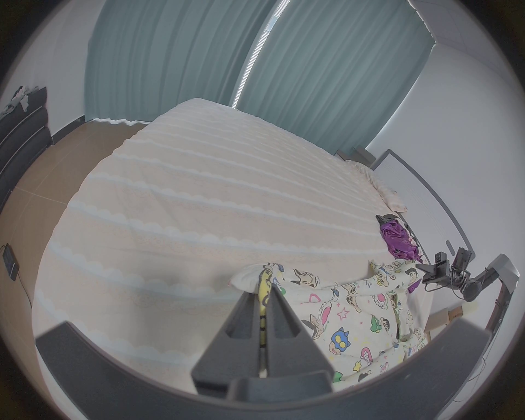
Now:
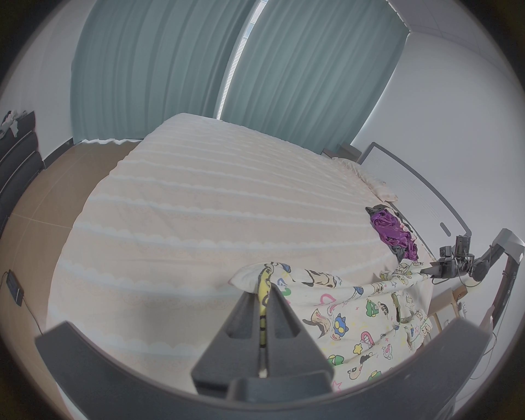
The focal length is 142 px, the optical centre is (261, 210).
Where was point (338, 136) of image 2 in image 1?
[353, 139]
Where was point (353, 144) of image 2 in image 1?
[368, 148]
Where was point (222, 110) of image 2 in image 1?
[238, 100]
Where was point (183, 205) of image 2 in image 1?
[188, 192]
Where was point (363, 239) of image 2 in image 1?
[372, 248]
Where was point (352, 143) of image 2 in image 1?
[367, 148]
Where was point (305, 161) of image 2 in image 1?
[319, 160]
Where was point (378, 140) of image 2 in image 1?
[394, 148]
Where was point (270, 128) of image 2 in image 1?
[285, 123]
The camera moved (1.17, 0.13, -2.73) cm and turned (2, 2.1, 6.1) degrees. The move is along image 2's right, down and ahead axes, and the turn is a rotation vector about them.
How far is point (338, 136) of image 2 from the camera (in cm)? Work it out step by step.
Match in image 1: (353, 139)
Lens distortion: too large to triangulate
Depth by eye ≈ 163.2 cm
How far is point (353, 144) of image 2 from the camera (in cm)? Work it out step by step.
Match in image 1: (368, 148)
Lens distortion: too large to triangulate
Depth by eye ≈ 164.6 cm
